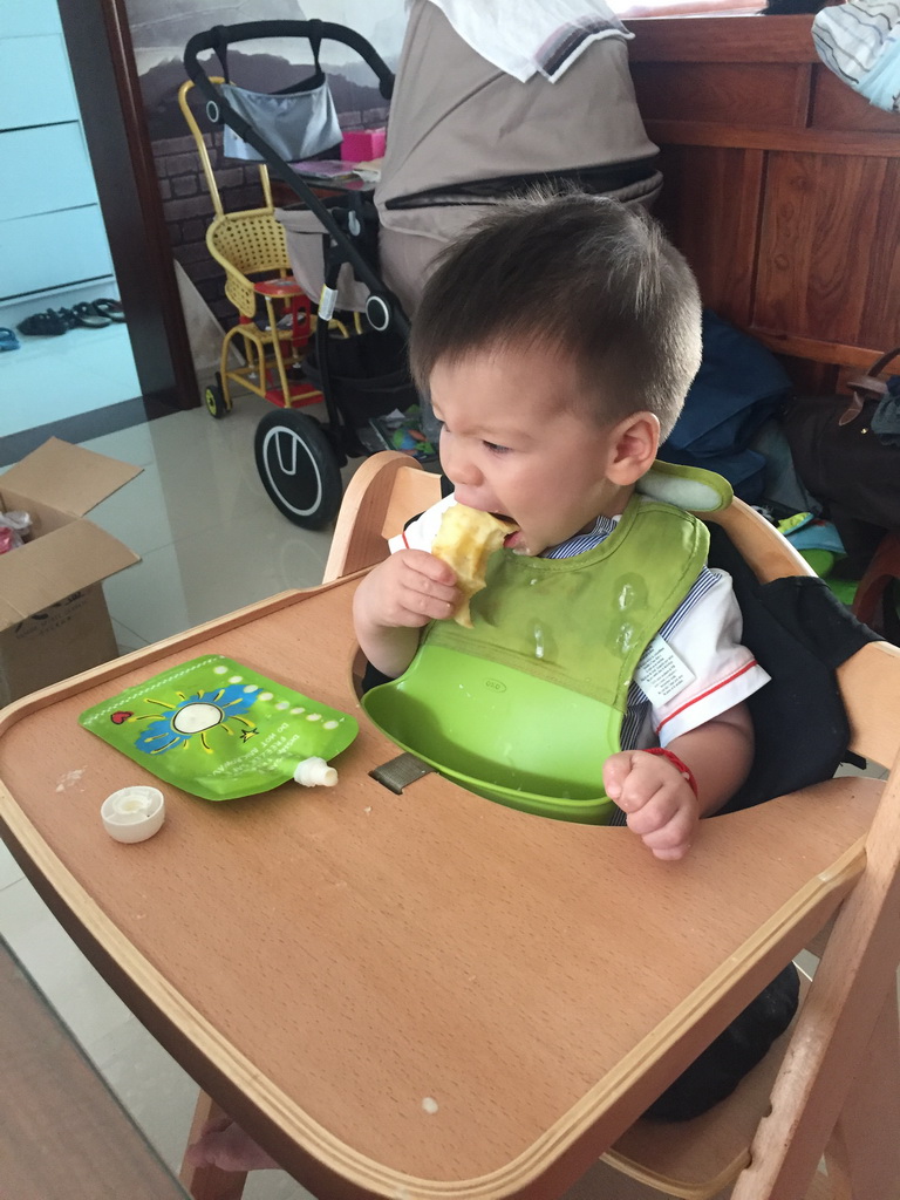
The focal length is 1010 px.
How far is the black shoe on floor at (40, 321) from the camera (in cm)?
458.6
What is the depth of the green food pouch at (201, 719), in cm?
81.4
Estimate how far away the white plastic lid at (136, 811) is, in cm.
72.0
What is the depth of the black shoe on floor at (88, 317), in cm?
471.1
